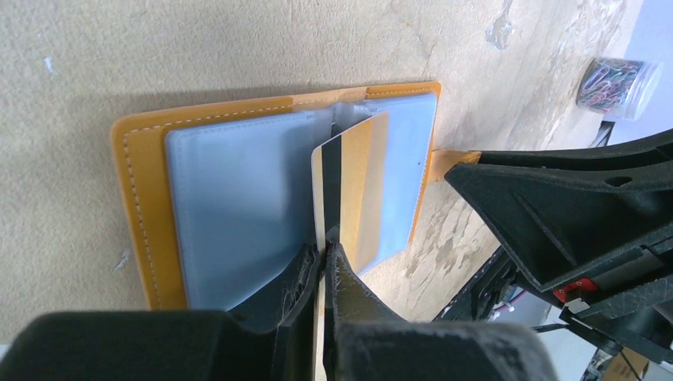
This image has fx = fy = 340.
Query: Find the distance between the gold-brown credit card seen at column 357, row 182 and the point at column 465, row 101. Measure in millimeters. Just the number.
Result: 107
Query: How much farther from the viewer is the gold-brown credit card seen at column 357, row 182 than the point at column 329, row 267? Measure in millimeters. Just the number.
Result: 43
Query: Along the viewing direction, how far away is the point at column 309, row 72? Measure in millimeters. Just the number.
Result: 129
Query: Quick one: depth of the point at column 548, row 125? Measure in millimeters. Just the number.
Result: 346
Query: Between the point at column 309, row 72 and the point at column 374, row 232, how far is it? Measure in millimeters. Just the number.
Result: 92
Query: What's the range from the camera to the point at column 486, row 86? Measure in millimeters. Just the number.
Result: 226
